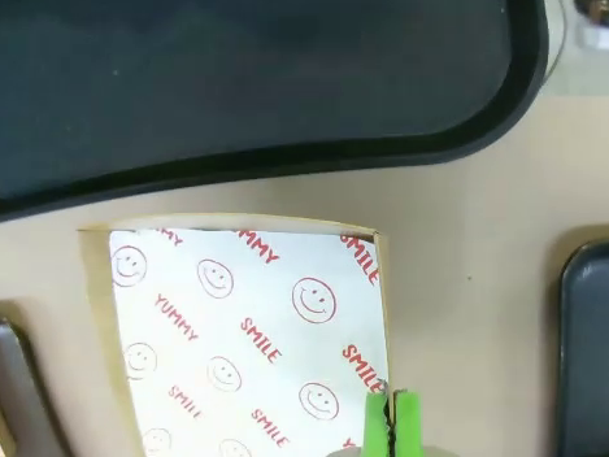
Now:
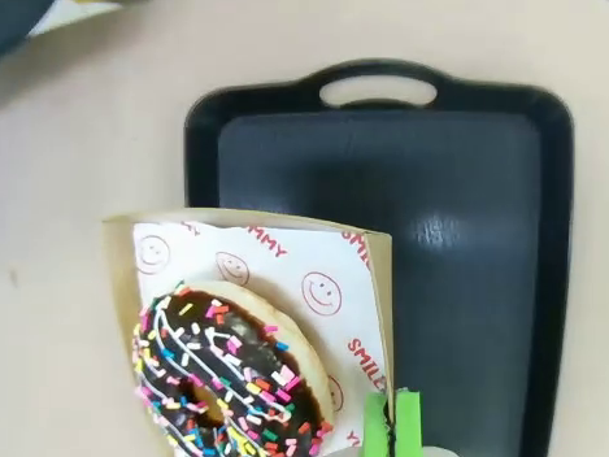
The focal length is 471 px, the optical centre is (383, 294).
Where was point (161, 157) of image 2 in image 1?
[502, 300]
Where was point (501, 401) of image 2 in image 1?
out of view
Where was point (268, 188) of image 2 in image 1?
out of view
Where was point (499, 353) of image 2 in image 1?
out of view
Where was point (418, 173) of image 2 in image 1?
out of view
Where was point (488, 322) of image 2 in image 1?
out of view
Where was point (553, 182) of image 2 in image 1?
out of view
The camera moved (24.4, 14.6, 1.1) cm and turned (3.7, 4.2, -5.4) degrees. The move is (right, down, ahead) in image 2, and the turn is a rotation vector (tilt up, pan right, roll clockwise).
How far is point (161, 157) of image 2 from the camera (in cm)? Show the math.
Match in image 1: (502, 300)
Lens distortion: too large to triangulate
Depth ≈ 34.4 cm
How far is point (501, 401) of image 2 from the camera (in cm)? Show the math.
Match in image 1: out of view, so can't triangulate
Depth ≈ 38.7 cm
